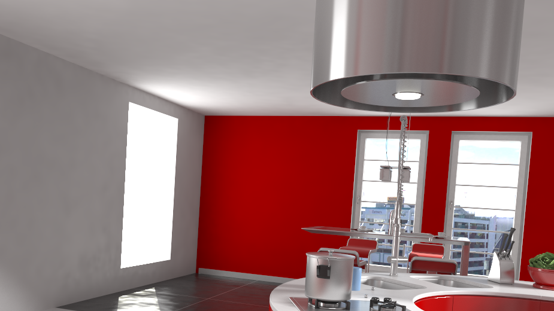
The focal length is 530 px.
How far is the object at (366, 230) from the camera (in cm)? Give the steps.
Edges: (355, 229), (373, 230)
True span ≈ 21.2 cm
Span in the image = √((373 − 355)² + (230 − 229)²) = 18 px
Distance from the camera = focal length × true span / span in the image = 530 × 21.2 / 18 = 624.2 cm
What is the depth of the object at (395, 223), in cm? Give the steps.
Edges: (395, 208), (393, 234)
True span ≈ 29.2 cm
Span in the image = √((395 − 393)² + (234 − 208)²) = 26 px
Distance from the camera = focal length × true span / span in the image = 530 × 29.2 / 26 = 595.2 cm
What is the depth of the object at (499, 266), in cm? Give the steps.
Edges: (500, 254), (500, 283)
True span ≈ 17.5 cm
Span in the image = 283 − 254 = 29 px
Distance from the camera = focal length × true span / span in the image = 530 × 17.5 / 29 = 319.8 cm
